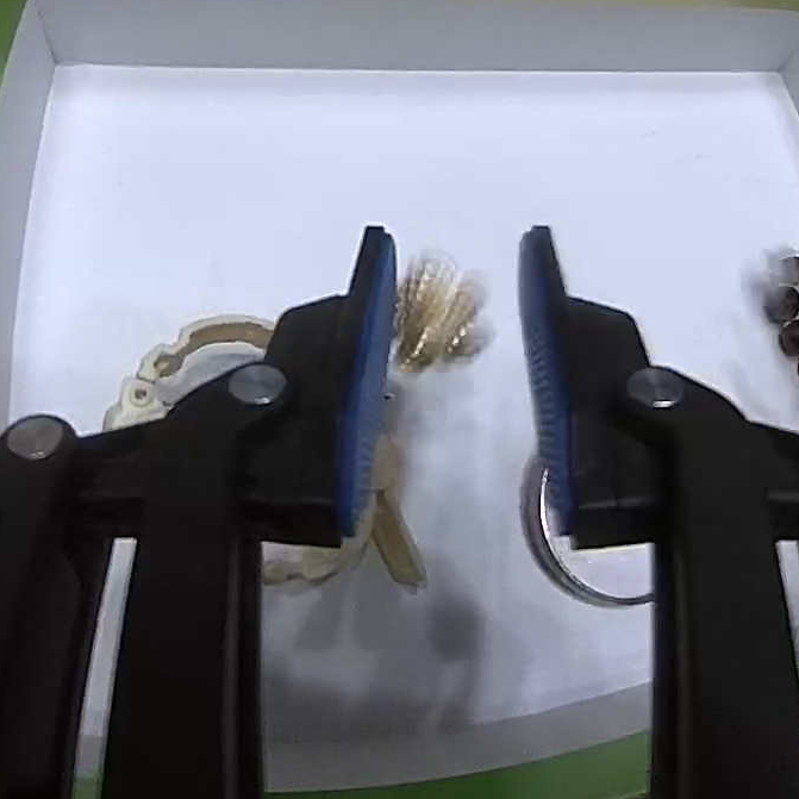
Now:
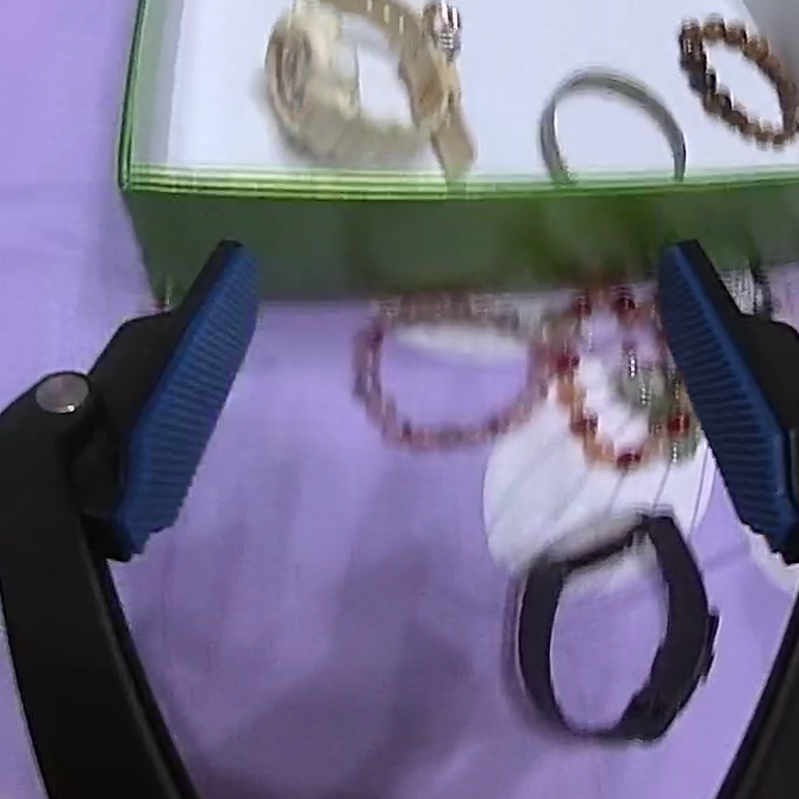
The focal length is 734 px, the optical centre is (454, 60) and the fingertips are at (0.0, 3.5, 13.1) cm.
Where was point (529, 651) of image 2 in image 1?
out of view
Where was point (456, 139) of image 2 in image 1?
[398, 552]
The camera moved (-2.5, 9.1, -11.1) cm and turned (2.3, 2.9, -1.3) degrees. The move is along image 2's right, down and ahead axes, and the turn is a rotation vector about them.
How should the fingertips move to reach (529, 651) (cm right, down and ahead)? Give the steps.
In image 1: out of view, so can't triangulate
Estimated depth ≈ 14.4 cm
Right of the camera ≈ 2.0 cm
Down from the camera ≈ 15.4 cm
From the fingertips = (right, down, depth) - fingertips = (2.0, 15.4, 14.4) - (0.0, 3.5, 13.1) = (2.0, 11.9, 1.3) cm
Would closing now pinch that exact spot? no
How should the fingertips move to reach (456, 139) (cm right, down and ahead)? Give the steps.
In image 1: (398, 552)
Lens distortion: too large to triangulate
Estimated depth ≈ 25.0 cm
Right of the camera = (x - centre x) * depth / focal length = (456 - 454) * 25.0 / 734 = 0.1 cm
Down from the camera = (y - centre y) * depth / focal length = (139 - 60) * 25.0 / 734 = 2.7 cm
From the fingertips = (right, down, depth) - fingertips = (0.1, 2.7, 25.0) - (0.0, 3.5, 13.1) = (0.1, -0.8, 11.9) cm
Would closing now pinch that exact spot? no
